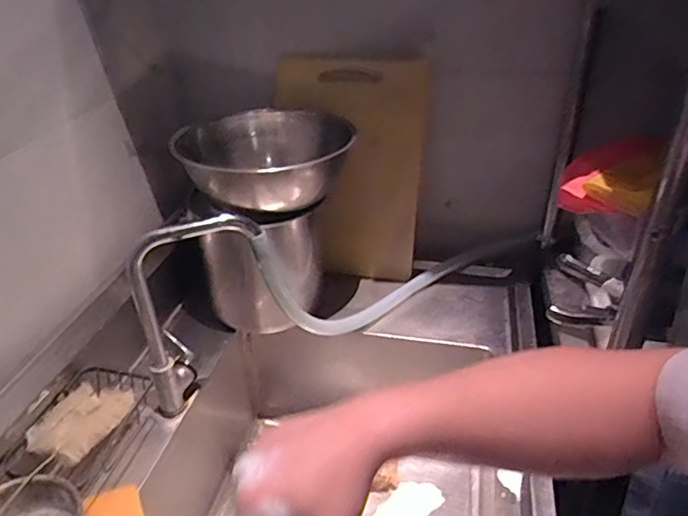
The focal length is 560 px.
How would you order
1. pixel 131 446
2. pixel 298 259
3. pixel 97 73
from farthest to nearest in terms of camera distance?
pixel 298 259 > pixel 97 73 > pixel 131 446

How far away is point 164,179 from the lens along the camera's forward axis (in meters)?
1.331

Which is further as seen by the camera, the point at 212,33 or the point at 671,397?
the point at 212,33

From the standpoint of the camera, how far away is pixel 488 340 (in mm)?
1068

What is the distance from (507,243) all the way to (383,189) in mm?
313

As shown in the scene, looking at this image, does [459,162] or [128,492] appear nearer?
[128,492]

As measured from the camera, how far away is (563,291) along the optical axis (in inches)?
44.28

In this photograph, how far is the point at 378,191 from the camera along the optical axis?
131.5 centimetres

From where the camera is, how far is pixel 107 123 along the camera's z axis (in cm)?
103.2

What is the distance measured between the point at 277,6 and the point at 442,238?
2.198 feet

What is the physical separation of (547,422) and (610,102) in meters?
0.905

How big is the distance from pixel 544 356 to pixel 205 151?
0.815 meters

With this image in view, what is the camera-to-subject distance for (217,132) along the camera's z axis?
111.5cm

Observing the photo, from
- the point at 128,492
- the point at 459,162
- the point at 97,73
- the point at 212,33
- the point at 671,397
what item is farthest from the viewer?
the point at 459,162

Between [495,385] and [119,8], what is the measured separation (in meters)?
1.218

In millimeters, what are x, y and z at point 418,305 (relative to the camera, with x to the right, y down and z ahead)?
(158, 100, 1191)

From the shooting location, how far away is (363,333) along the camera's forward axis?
111.7 centimetres

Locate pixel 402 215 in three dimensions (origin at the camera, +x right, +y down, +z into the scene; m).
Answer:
(0.143, -0.103, 1.370)

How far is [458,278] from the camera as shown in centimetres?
125.5

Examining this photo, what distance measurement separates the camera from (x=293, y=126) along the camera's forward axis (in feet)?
3.607

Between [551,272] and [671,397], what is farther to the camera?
[551,272]

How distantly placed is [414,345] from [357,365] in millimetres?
161

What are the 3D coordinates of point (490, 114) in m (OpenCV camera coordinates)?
(0.324, -0.318, 1.245)
